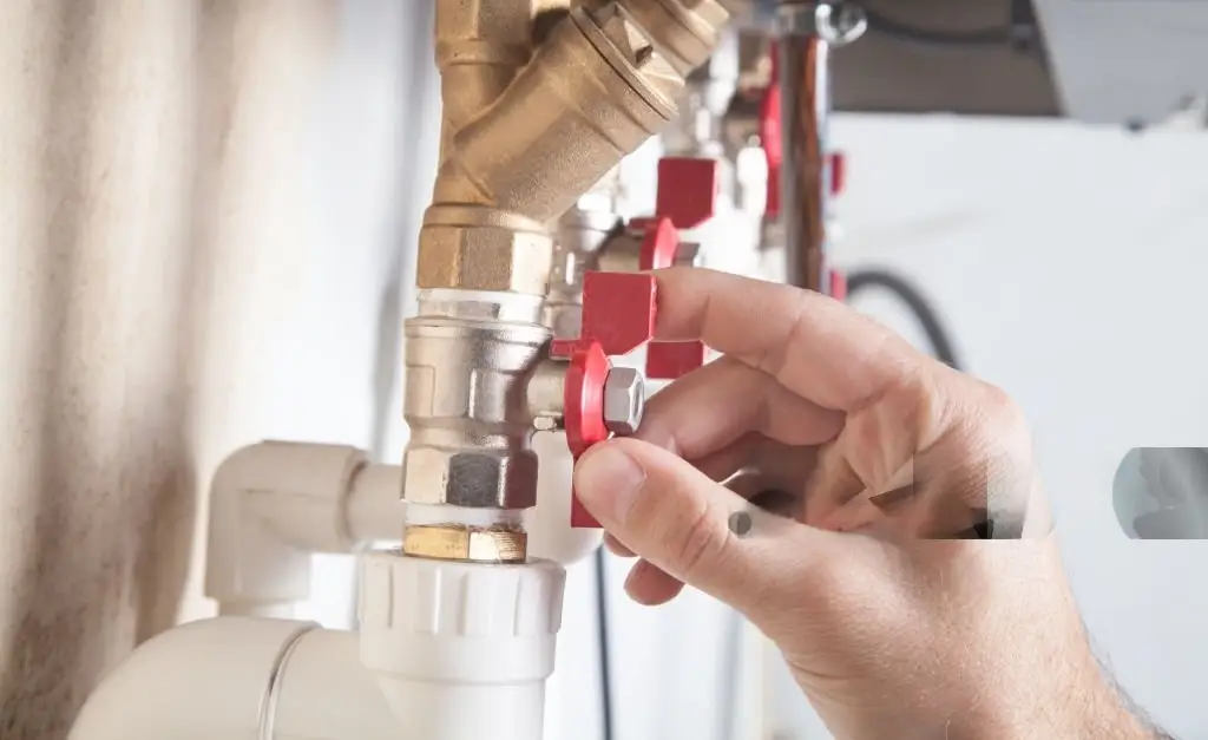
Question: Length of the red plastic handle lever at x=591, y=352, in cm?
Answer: 5.0 centimetres.

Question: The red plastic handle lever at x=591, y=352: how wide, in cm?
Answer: 1.6 centimetres.

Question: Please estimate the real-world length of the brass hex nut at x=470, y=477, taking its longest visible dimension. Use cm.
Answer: 2.5 centimetres.

